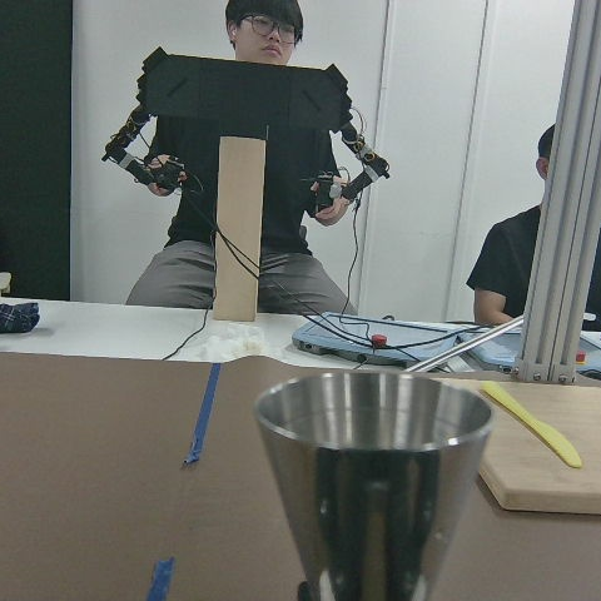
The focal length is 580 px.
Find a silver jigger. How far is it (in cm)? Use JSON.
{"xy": [376, 453], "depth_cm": 12.7}
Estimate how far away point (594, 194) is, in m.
0.659
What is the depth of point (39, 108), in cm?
222.6
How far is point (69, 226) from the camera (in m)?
2.337
